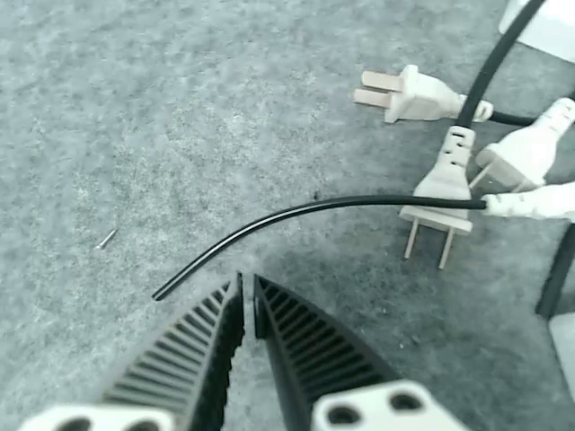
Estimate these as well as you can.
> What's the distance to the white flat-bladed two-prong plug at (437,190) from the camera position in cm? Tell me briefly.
Around 14.7 cm.
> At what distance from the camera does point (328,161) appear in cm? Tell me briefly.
Depth: 16.7 cm.
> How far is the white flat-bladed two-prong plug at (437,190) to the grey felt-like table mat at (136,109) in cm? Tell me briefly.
I'd say 13.2 cm.
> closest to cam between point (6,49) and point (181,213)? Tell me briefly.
I'd say point (181,213).
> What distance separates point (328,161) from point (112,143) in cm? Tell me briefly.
It comes to 9.4 cm.
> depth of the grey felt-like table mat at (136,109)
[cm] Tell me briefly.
Depth: 18.2 cm.
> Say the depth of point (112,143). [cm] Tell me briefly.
Maybe 17.8 cm.
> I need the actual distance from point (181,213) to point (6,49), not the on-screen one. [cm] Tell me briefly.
My estimate is 12.8 cm.
